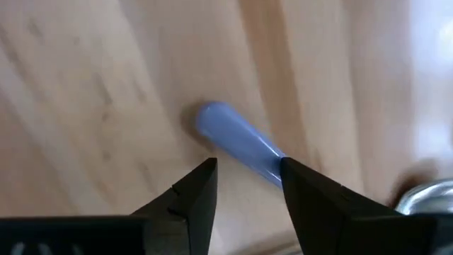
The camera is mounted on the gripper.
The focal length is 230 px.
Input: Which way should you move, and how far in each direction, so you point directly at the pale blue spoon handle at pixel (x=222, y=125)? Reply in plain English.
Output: The planar move that aligns the end effector with the pale blue spoon handle is 0.6 inches left and 0.7 inches up.
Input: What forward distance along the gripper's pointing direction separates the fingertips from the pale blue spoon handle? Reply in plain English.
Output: Ignoring sideways offset, the pale blue spoon handle is ahead of the fingertips along the gripper's axis by 0.3 inches.
